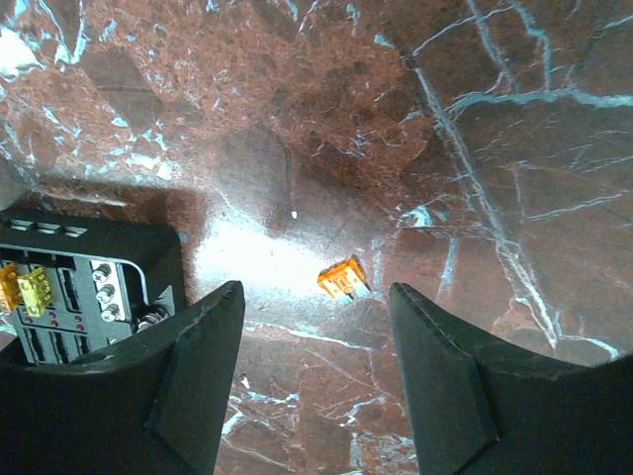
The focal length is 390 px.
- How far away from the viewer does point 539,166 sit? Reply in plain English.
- Point 539,166 has a depth from the camera of 14.2 centimetres.
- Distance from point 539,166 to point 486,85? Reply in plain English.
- A string stretched from point 486,85 to point 539,166 would measure 3.7 centimetres.
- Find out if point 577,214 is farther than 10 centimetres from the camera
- yes
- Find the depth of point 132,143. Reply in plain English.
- Point 132,143 is at a depth of 15.7 centimetres.
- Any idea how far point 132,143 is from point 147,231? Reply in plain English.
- In the real scene, point 132,143 and point 147,231 are separated by 3.7 centimetres, point to point.
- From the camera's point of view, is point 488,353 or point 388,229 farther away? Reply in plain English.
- Between point 388,229 and point 488,353, the one lying at greater depth is point 388,229.
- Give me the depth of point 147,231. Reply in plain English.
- Point 147,231 is at a depth of 16.6 centimetres.
